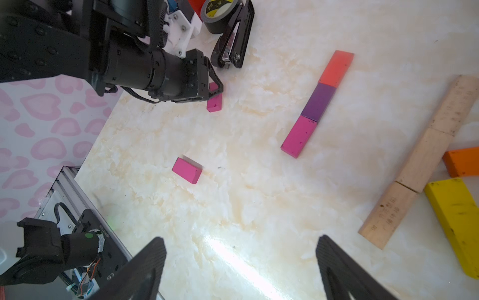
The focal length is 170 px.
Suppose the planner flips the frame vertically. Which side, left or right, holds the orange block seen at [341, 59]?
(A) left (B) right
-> B
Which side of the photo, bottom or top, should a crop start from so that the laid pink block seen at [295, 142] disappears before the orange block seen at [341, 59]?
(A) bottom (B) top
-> A
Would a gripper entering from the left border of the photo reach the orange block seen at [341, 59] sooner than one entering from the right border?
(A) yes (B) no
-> B
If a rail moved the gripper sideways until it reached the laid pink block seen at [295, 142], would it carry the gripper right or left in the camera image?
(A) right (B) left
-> A
